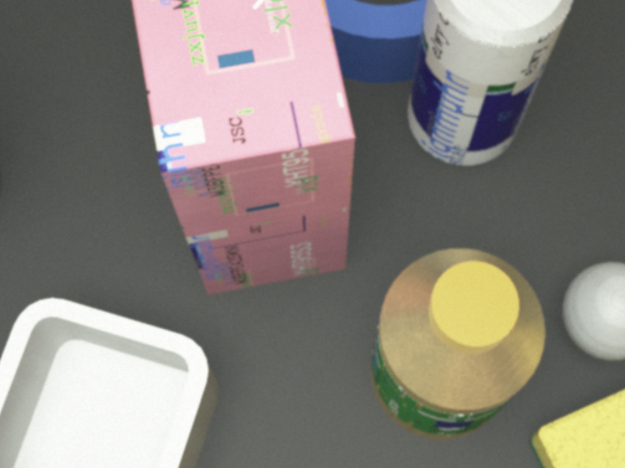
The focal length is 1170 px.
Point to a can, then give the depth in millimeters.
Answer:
(486,41), 425 millimeters

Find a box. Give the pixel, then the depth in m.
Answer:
(245, 102), 0.383 m

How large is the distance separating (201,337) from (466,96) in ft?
0.528

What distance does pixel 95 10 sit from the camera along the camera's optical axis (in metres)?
0.575

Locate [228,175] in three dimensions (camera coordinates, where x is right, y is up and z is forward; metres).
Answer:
(-0.028, 0.019, 0.391)

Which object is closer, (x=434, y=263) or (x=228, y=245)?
(x=434, y=263)

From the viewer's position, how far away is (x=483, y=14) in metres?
0.424

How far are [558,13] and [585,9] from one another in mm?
156

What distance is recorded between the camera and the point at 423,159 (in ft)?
1.808

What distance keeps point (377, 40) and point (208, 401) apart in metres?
0.174

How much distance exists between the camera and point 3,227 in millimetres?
543

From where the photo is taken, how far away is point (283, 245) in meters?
0.480

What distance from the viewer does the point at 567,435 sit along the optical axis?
48.5 centimetres

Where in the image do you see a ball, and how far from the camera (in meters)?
[611,310], 0.486 meters

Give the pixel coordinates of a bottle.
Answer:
(455, 343)

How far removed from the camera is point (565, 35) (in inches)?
22.41

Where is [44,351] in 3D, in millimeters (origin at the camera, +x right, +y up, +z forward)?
(-115, -51, 503)

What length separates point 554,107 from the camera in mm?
558

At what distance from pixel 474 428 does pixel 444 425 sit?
0.107 feet

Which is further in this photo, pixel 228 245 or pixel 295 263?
pixel 295 263
